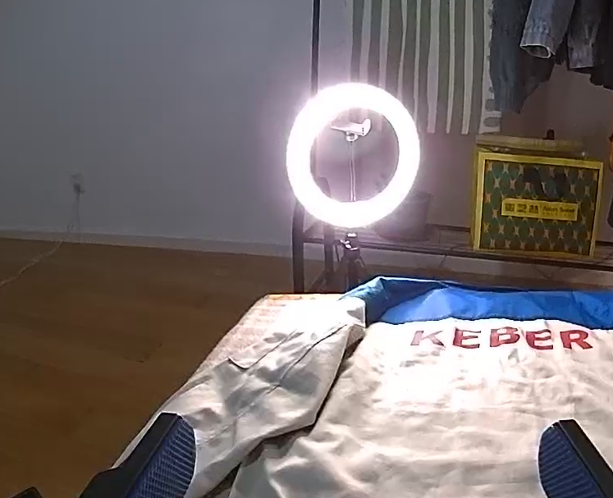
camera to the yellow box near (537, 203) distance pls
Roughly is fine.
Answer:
~48 inches
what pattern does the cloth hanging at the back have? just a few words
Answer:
green and white vertical stripes
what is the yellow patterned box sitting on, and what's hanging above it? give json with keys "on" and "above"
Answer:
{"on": "rack shelf", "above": "denim clothes"}
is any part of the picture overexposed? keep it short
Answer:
yes, the glowing ring light
